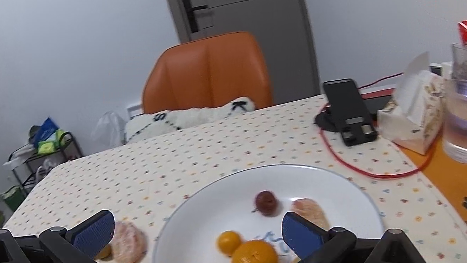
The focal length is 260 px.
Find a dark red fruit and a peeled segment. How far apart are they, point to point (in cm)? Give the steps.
Dark red fruit: pixel (266, 202), depth ≈ 26.6 cm
Peeled segment: pixel (312, 211), depth ≈ 23.5 cm
Offset across the image ≈ 4.0 cm
Depth offset = 26.6 − 23.5 = 3.1 cm
Distance = √(offset across the image² + depth offset²) = √(4.0² + 3.1²) = 5.1 cm
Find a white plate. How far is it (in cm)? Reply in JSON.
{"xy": [182, 234], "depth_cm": 25.9}
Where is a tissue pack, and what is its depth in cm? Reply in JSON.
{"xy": [414, 114], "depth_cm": 26.0}
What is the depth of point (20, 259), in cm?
6.0
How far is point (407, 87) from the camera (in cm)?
27.0
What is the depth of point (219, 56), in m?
0.816
